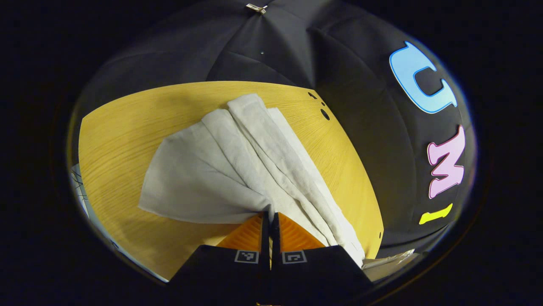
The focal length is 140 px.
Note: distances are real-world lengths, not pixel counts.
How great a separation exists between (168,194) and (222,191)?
0.057m

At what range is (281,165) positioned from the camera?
7.15 inches

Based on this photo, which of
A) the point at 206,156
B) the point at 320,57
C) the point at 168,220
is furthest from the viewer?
the point at 320,57

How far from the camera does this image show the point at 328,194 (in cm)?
22.7

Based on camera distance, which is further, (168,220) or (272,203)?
(272,203)

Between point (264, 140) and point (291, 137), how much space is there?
8.1cm

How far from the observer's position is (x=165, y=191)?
0.096m

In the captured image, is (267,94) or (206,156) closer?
(206,156)

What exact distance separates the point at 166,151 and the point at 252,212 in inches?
4.66

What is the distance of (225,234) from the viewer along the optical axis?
0.354 feet

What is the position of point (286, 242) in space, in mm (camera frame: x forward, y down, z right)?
(79, 71, 11)

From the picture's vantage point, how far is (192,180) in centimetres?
11.4

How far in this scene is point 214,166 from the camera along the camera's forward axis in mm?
132

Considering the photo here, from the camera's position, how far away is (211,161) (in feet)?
0.434

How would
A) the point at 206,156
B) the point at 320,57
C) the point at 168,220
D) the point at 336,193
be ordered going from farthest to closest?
the point at 320,57 > the point at 336,193 > the point at 206,156 > the point at 168,220

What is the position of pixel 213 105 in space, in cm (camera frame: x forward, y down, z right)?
(16.6, -7.9, -8.2)

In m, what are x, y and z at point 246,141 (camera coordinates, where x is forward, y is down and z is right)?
(0.170, -0.020, -0.032)

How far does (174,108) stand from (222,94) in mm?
87

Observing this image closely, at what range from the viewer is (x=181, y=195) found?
105mm

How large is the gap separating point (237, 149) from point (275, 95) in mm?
213

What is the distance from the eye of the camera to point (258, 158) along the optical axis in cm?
17.0

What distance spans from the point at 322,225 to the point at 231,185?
153 millimetres

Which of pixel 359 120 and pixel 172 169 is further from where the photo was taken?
pixel 359 120
